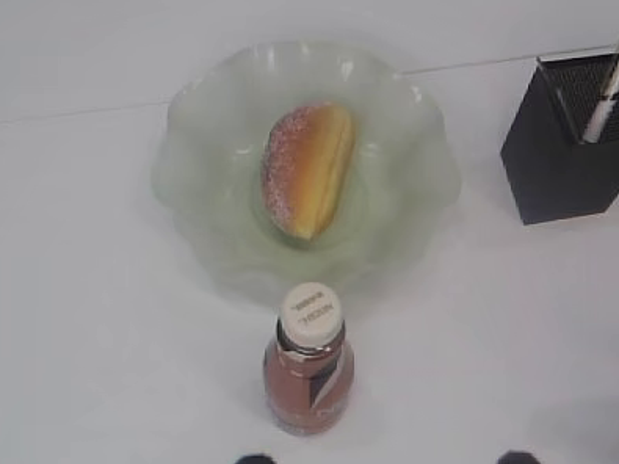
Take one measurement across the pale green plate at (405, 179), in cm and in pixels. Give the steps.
Real size ≈ 21.1 cm
Edges: (194, 245), (422, 92)
Apparent size = √((422 − 194)² + (245 − 92)²) = 275 px
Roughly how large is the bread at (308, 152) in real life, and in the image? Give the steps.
Real size ≈ 10.3 cm
Edges: (286, 232), (322, 104)
Apparent size = √((322 − 286)² + (232 − 104)²) = 133 px
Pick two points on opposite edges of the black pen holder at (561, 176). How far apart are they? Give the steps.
Real size ≈ 12.3 cm
Edges: (569, 60), (593, 213)
Apparent size = √((593 − 569)² + (213 − 60)²) = 155 px
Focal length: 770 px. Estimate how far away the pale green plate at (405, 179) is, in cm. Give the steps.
Distance = focal length × real size / apparent size = 770 × 21.1 / 275 = 59.1 cm
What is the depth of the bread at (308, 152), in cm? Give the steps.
Distance = focal length × real size / apparent size = 770 × 10.3 / 133 = 59.6 cm
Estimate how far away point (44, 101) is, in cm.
62.1
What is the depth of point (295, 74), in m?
0.603
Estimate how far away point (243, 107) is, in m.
0.598
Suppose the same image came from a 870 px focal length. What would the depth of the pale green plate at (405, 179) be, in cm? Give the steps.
Distance = focal length × real size / apparent size = 870 × 21.1 / 275 = 66.8 cm
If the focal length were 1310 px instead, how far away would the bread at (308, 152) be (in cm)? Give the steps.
Distance = focal length × real size / apparent size = 1310 × 10.3 / 133 = 101.5 cm
